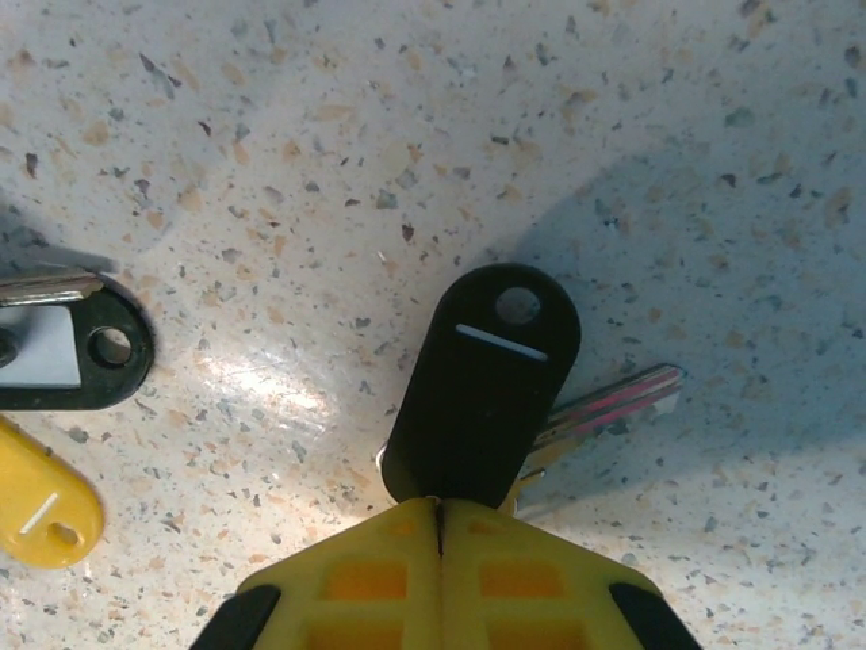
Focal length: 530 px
- If the black-tagged key at (481,386) and the yellow tag at (41,515) are sorted by x with reverse=True, which ends up last, the black-tagged key at (481,386) or the yellow tag at (41,515)?
= the yellow tag
- Suppose the frame gets spun around a half turn. Would the black-tagged key at (481,386) then be to the right or left of the yellow tag at (41,515)?
= left
- With pixel rows counted downward from the top edge, which has the smaller row number, the yellow tag at (41,515) or the black-tagged key at (481,386)?
= the black-tagged key
